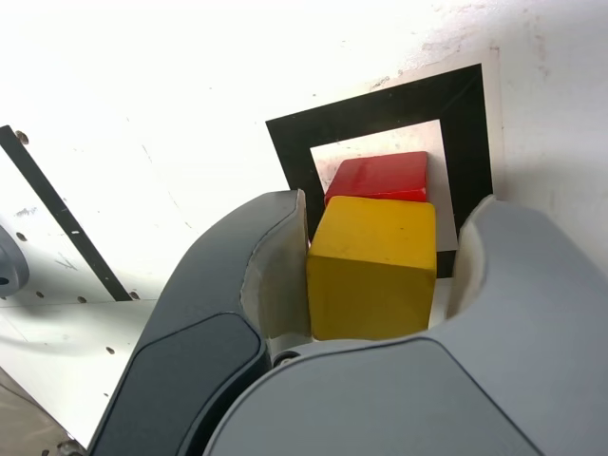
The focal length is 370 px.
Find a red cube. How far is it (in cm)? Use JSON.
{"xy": [381, 175], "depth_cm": 15.7}
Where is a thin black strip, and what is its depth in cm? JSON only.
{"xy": [58, 215], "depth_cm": 26.8}
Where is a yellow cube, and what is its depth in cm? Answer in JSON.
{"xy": [370, 270], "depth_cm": 11.4}
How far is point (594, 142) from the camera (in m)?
0.148
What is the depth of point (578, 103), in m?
0.142
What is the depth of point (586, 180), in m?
0.156
